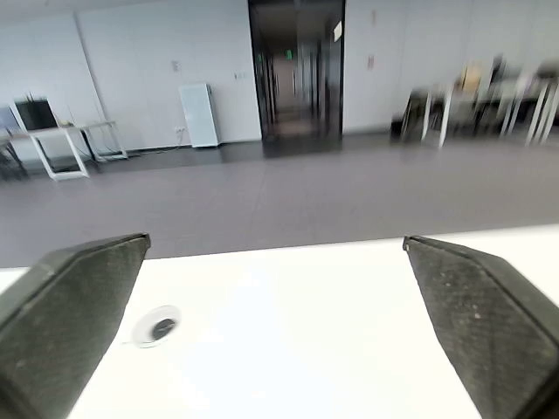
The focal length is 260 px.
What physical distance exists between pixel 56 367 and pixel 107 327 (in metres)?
0.02

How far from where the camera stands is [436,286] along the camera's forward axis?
77 mm

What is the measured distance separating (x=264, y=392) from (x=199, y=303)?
13.3 cm

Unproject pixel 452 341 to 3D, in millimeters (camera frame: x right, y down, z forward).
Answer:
(46, 31, 71)

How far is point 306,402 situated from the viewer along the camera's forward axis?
7.96 inches

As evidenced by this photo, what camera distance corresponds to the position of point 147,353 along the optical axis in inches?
10.46

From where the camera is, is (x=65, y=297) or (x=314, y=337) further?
(x=314, y=337)

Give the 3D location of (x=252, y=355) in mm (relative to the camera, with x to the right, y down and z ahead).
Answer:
(-23, 119, 242)

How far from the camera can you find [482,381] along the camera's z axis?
0.06m

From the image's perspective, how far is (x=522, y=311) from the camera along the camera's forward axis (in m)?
0.05

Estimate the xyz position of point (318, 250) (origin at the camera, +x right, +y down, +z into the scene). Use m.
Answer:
(0.054, 0.034, 0.354)

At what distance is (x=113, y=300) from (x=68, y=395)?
25 mm

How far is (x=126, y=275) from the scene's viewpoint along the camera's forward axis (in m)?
0.08

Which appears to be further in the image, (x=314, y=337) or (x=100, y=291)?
(x=314, y=337)

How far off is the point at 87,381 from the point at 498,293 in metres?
0.10

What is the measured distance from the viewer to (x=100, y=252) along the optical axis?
0.07m

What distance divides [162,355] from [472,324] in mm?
274

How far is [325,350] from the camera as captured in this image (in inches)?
9.25

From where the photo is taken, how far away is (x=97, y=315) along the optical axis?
0.228 feet
